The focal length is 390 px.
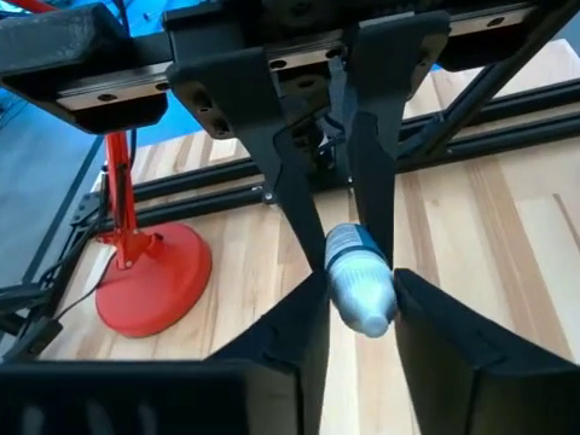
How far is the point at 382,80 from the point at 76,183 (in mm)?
2597

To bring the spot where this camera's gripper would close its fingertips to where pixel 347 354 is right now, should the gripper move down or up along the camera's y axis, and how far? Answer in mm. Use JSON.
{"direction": "down", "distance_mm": 107}

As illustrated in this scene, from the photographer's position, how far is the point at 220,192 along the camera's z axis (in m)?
0.54

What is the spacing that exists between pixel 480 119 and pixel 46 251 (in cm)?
220.7

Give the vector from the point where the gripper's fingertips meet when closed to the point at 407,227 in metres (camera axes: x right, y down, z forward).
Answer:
(0.107, -0.009, 0.306)

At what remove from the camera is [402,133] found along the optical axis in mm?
472

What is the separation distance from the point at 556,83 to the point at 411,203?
0.22m

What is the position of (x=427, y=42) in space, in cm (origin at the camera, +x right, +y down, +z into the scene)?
(4.3, -5.5, 12.0)

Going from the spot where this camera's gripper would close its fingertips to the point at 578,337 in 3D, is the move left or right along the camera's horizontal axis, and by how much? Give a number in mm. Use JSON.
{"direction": "right", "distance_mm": 211}

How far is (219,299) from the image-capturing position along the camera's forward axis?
0.45 metres

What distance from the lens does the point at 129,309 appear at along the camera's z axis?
0.46 metres

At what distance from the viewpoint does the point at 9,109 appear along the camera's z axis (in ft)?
11.27

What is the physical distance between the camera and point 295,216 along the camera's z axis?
125 mm

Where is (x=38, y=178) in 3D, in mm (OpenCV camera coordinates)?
(-1564, -245, 2598)

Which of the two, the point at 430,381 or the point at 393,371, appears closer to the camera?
the point at 430,381

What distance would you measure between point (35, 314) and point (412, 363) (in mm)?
556

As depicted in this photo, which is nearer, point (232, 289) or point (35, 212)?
point (232, 289)

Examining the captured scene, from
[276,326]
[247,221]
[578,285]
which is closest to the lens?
[276,326]

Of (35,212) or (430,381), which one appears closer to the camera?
(430,381)

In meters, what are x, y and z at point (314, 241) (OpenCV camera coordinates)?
(0.008, 0.007, 0.125)

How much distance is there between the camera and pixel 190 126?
708 millimetres

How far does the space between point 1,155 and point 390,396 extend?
3.48 meters

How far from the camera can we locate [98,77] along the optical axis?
0.14m

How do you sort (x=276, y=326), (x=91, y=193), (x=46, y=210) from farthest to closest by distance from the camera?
(x=46, y=210) > (x=91, y=193) > (x=276, y=326)

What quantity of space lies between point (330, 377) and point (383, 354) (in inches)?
2.07

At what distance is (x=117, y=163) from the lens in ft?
1.46

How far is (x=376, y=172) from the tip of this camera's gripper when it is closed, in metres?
0.04
